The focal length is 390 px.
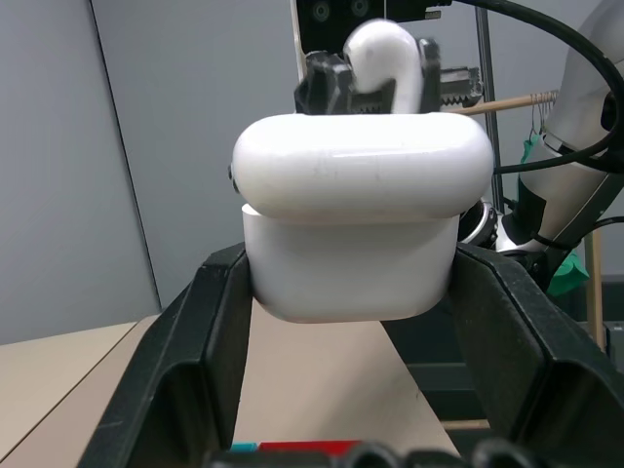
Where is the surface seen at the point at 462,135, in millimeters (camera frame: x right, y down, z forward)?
(28, -19, 70)

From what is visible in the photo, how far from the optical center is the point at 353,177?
0.067m

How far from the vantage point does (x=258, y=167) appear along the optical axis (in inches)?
2.69

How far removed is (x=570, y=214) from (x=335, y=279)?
11.91 inches

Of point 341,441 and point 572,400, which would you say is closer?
point 572,400

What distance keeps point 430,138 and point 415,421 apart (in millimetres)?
286

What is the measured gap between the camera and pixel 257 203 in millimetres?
73

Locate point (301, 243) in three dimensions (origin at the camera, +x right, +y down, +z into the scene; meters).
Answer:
(-0.002, 0.001, 0.082)

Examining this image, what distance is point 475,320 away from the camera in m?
0.080

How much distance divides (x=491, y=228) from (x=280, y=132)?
309 mm

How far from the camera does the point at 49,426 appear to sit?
16.06 inches

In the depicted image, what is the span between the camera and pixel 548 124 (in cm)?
30.5

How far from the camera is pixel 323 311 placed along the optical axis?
89 mm

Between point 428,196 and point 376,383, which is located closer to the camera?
point 428,196

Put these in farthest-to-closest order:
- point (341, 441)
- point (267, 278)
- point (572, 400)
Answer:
point (341, 441)
point (267, 278)
point (572, 400)

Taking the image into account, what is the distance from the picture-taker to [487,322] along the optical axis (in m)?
0.074

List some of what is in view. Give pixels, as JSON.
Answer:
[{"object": "white case", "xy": [355, 229]}]

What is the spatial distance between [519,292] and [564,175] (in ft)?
0.919
